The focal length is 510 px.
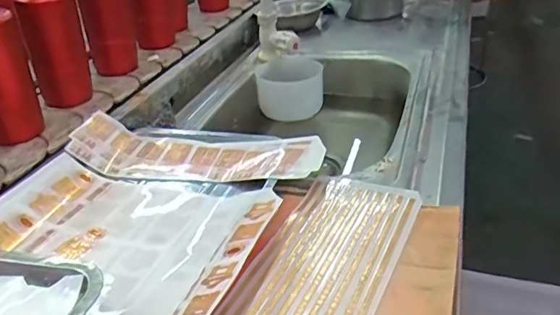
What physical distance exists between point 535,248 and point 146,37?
3.862 feet

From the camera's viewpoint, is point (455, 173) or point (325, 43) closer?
point (455, 173)

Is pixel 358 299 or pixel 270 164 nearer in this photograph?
pixel 358 299

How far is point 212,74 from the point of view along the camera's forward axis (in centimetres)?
101.5

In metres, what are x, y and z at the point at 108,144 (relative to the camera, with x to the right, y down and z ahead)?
(-0.224, -0.017, 0.668)

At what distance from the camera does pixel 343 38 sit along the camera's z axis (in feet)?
3.626

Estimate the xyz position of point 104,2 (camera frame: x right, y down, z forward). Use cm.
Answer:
(-29.0, -25.7, 84.5)

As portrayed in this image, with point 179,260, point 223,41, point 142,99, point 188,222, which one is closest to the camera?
point 179,260

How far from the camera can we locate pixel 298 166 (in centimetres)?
57.5

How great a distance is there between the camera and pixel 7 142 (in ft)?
2.246

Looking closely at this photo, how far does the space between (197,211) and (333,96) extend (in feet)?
1.606

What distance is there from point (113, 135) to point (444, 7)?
838 mm

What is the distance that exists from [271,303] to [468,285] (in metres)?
0.722

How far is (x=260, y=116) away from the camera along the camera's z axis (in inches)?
35.74

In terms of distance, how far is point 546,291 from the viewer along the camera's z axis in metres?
0.976

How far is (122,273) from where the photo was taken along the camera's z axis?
0.487m

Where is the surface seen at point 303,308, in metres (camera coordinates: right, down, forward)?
(0.020, 0.125, 0.425)

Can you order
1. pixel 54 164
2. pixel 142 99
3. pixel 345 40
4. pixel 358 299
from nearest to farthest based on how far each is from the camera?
pixel 358 299
pixel 54 164
pixel 142 99
pixel 345 40

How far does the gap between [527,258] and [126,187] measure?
123.5cm

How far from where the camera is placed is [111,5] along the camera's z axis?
2.810 ft

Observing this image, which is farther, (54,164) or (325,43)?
(325,43)

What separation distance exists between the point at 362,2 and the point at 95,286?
2.925ft

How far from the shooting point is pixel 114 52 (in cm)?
88.7
